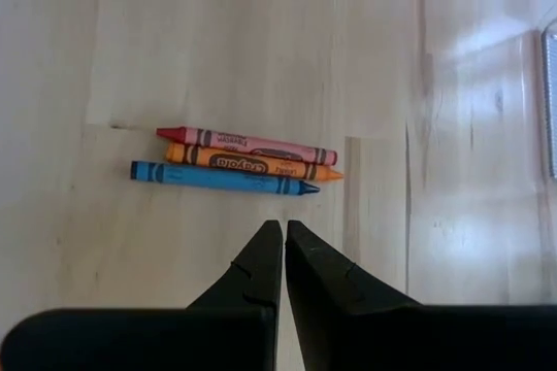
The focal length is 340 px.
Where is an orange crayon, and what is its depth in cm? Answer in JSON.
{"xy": [184, 154], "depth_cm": 15.0}
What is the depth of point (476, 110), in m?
0.226
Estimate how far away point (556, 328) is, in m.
0.035
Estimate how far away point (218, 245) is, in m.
0.157
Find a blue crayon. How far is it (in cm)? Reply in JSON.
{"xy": [148, 171], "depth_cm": 14.3}
